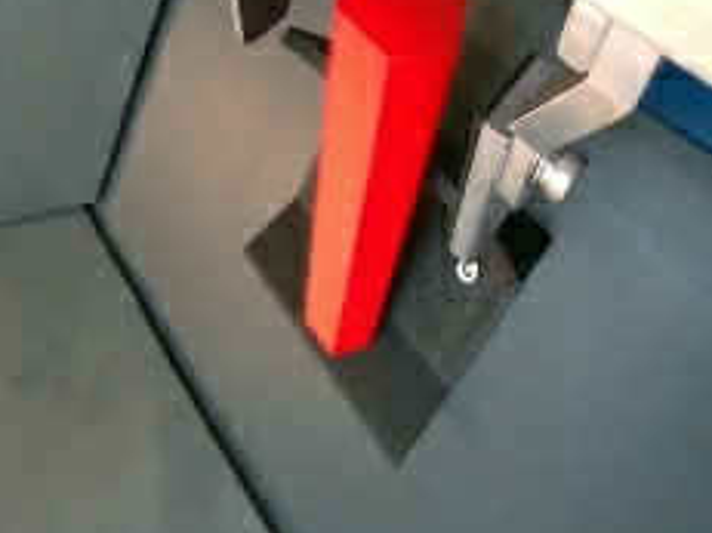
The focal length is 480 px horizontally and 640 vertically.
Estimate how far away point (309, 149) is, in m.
0.289
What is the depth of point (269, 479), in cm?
32.4
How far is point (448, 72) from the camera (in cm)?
13.7
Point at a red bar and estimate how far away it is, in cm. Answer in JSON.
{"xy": [399, 20], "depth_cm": 13.4}
